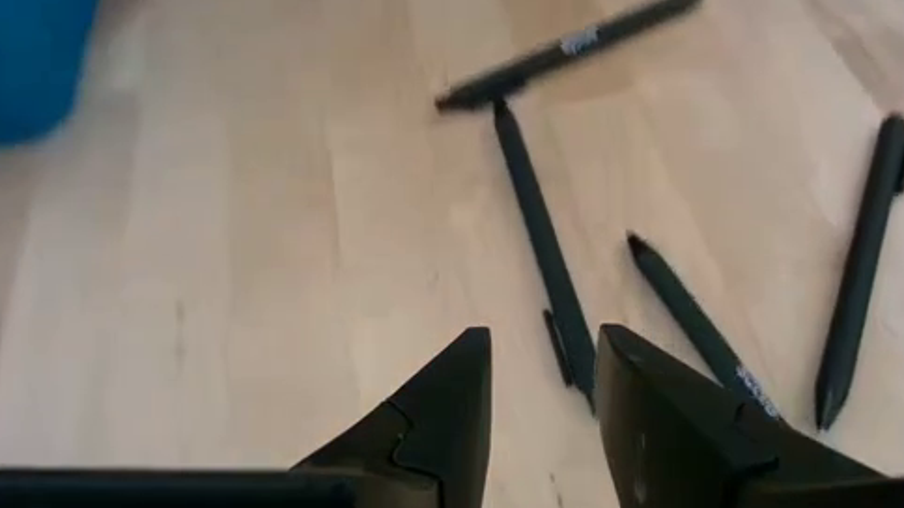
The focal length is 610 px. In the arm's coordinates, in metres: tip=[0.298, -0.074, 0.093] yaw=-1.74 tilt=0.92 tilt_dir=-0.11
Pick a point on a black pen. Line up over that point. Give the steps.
Black pen: pixel (897, 144)
Where the gripper would land: (543, 481)
Gap right in the picture: about 0.148 m
Gap up in the picture: about 0.123 m
Picture right, in the arm's axes = (cos(yaw), sin(yaw)) = (cos(-1.74), sin(-1.74)) = (-0.168, -0.986)
Picture up, in the arm's axes = (-sin(yaw), cos(yaw)) = (0.986, -0.168)
Move = gap right * picture right + gap up * picture up = 0.148 * (-0.168, -0.986) + 0.123 * (0.986, -0.168) = (0.096, -0.167) m
Goal = tip + move = (0.298, -0.074) + (0.096, -0.167) = (0.394, -0.241) m
Length of the move = sqrt(0.096^2 + (-0.167)^2) = 0.193 m
Lined up to begin with (within 0.02 m)? 0.193 >= 0.02, so no
